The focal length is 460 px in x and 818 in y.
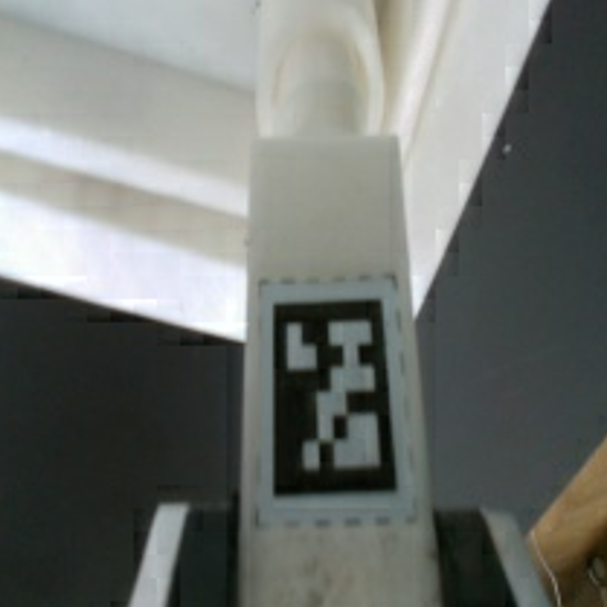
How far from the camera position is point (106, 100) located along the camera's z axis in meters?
0.135

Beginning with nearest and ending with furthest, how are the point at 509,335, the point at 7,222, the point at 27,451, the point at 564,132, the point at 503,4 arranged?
1. the point at 503,4
2. the point at 7,222
3. the point at 564,132
4. the point at 509,335
5. the point at 27,451

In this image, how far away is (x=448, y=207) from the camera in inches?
5.38

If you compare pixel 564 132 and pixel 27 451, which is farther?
pixel 27 451

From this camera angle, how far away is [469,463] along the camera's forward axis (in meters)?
0.259

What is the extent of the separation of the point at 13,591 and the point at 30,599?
0.012m

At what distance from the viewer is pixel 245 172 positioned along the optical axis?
0.459 ft

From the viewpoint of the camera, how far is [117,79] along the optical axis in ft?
0.454

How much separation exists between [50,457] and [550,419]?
263mm

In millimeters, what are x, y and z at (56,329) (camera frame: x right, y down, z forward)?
(-107, 6, 200)

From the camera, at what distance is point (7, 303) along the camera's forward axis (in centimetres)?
19.1

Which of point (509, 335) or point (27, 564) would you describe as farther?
point (27, 564)

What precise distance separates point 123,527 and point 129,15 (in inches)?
7.69

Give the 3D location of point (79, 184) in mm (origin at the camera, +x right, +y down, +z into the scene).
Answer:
(-65, -20, 134)

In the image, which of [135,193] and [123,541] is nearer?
[135,193]

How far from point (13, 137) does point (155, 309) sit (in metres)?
0.048

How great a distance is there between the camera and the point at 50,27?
0.453ft

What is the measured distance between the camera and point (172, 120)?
0.139 m

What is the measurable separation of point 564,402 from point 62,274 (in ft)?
0.756

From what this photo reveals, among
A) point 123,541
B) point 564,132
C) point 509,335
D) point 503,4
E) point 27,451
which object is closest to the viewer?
point 503,4

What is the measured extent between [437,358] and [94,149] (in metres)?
0.155

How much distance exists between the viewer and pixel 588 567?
2.083 metres

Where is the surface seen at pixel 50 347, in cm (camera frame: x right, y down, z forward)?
(-11.2, 1.1, 20.5)
